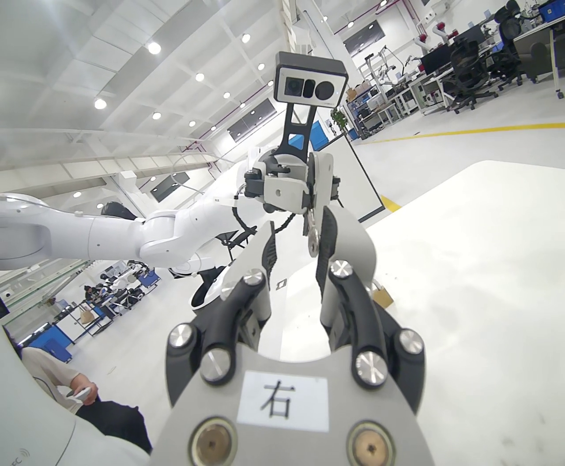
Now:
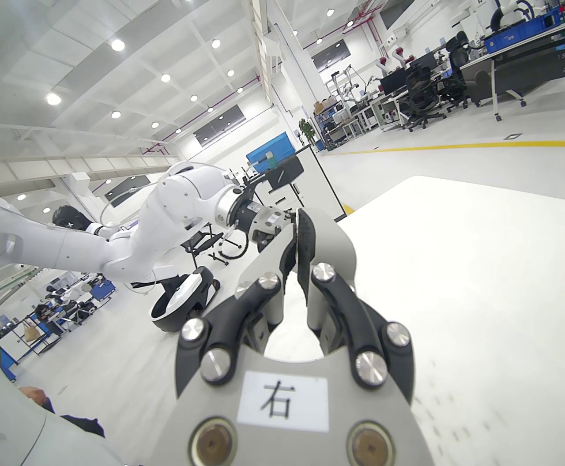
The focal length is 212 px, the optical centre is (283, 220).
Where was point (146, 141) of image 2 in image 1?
[185, 139]
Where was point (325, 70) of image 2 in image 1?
[357, 54]
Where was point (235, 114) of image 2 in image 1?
[266, 108]
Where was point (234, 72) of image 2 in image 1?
[264, 65]
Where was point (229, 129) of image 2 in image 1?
[261, 123]
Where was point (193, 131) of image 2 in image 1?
[227, 127]
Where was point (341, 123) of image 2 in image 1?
[376, 109]
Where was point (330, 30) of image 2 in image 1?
[362, 12]
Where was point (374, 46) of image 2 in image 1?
[411, 24]
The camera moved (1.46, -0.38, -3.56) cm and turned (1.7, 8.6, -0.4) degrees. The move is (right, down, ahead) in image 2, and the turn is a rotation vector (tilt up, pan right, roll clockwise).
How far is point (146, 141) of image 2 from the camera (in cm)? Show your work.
Same point in image 1: (185, 139)
Lens distortion: small
With the camera's turn undone = (185, 139) rotated by (-1.7, -8.6, 0.4) degrees = (145, 139)
Disparity in y = 139 - 141 = -2 px, too small to triangulate
Depth by eye ~ 641.8 cm
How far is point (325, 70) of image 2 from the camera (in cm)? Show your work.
Same point in image 1: (357, 54)
Lens distortion: small
With the camera's turn undone = (357, 54) rotated by (-1.7, -8.6, 0.4) degrees = (323, 70)
Disparity in x = 323 - 325 = -2 px, too small to triangulate
Depth by eye ~ 649.9 cm
